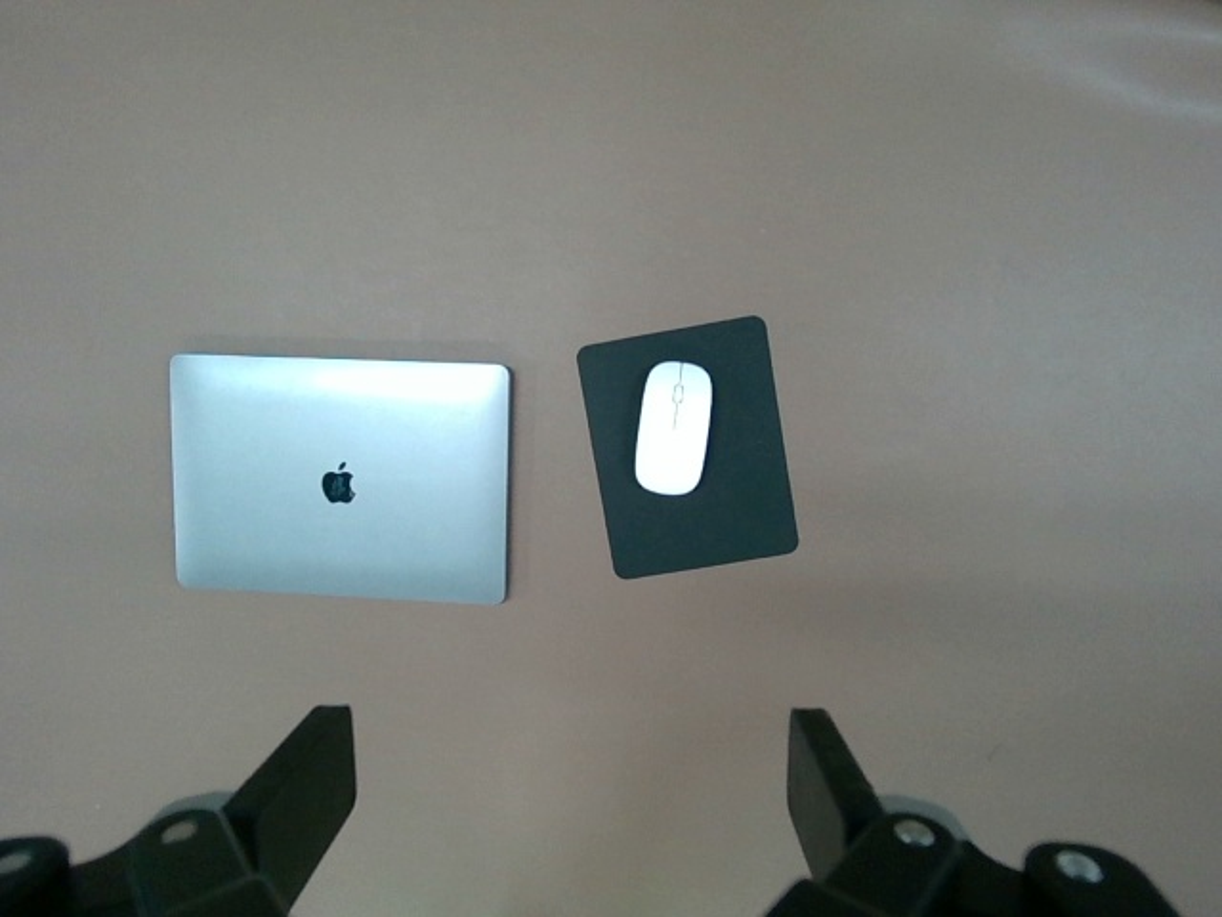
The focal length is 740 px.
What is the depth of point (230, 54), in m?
0.625
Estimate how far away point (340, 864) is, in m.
0.698
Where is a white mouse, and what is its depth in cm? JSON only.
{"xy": [676, 405], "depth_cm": 61.5}
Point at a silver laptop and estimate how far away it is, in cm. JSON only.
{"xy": [333, 476], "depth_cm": 65.1}
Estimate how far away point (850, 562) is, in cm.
64.9
